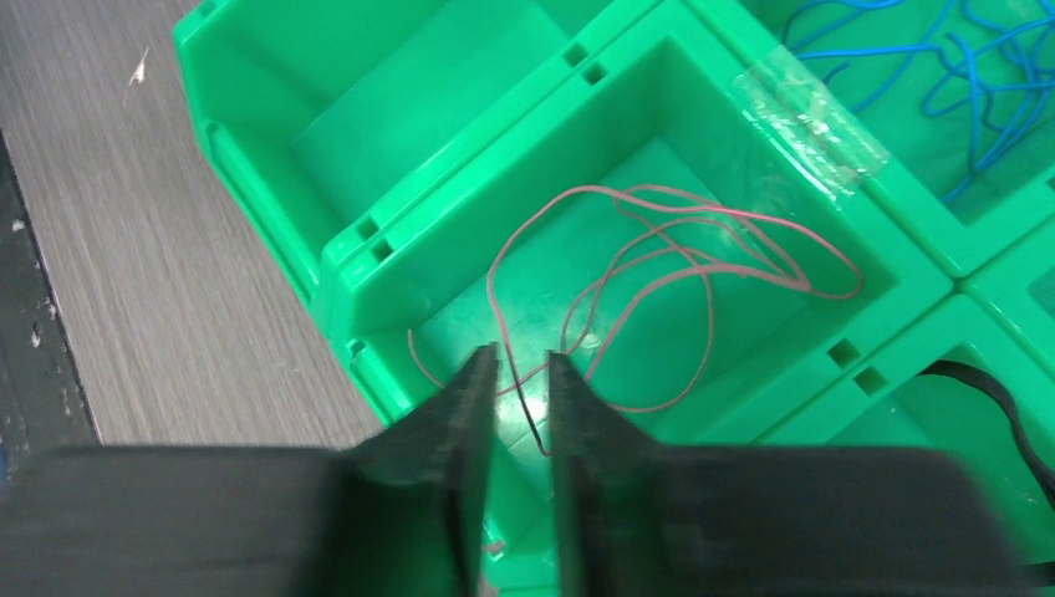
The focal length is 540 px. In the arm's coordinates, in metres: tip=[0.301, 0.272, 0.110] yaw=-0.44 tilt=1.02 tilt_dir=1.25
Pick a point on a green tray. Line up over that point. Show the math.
Green tray: at (877, 394)
Where the gripper would land: (561, 363)
Offset right in the picture ≈ 0.098 m
Offset up in the picture ≈ -0.008 m
Picture right, in the arm's axes = (cos(yaw), sin(yaw)) = (cos(-0.44), sin(-0.44)) = (0.905, -0.426)
Picture up, in the arm's axes = (-sin(yaw), cos(yaw)) = (0.426, 0.905)
Move = offset right × picture right + offset up × picture up = 0.098 × (0.905, -0.426) + (-0.008) × (0.426, 0.905) = (0.085, -0.049) m
New position = tip + move = (0.301, 0.272) + (0.085, -0.049) = (0.386, 0.223) m
Length of the move = √(0.085² + (-0.049)²) = 0.098 m
Lined up already (within 0.02 m)? 0.098 ≥ 0.02, so no
